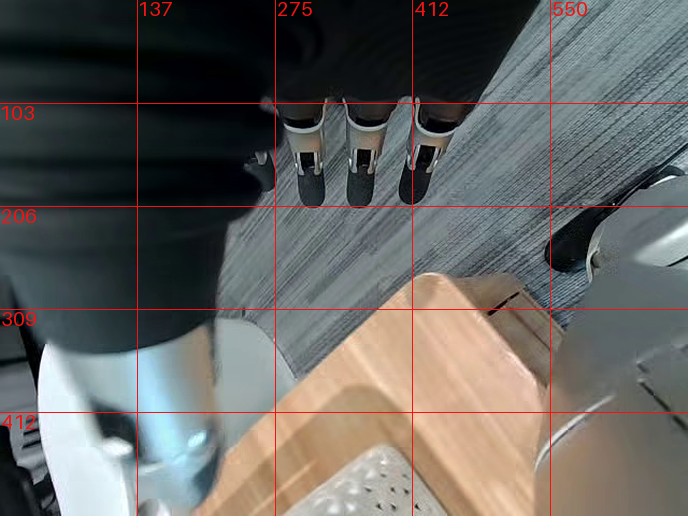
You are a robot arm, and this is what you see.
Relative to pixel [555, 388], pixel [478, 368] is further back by 0.044m.
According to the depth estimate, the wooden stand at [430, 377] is 0.223m from the camera.
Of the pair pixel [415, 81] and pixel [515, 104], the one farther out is pixel [515, 104].
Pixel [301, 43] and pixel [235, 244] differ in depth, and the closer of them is pixel [301, 43].
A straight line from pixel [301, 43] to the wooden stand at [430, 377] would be 0.214m long.
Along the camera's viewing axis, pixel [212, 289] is 0.073m out.
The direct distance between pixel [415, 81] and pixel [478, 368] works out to 0.183m.
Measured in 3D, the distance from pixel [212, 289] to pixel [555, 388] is 0.173m.
